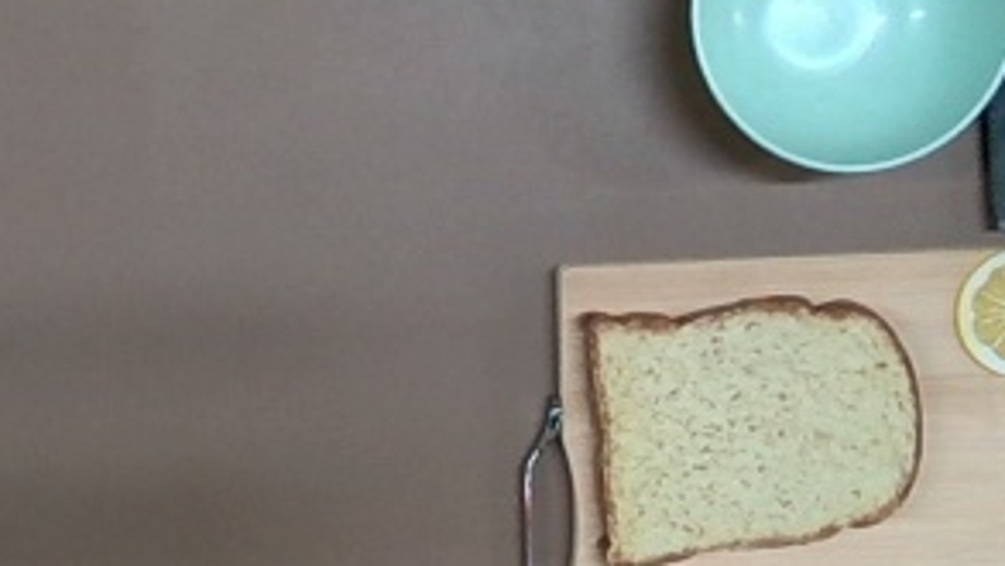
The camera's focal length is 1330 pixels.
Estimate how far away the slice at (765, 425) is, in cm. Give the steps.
Actual size ~ 14.5 cm
Edges: (600, 443), (921, 410)
Apparent size = sqrt((921 - 600)**2 + (443 - 410)**2) = 323 px
Depth = focal length * actual size / apparent size = 1330 * 14.5 / 323 = 59.7 cm
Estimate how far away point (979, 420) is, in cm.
59.5
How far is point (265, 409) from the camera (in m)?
0.615
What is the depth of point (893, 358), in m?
0.593
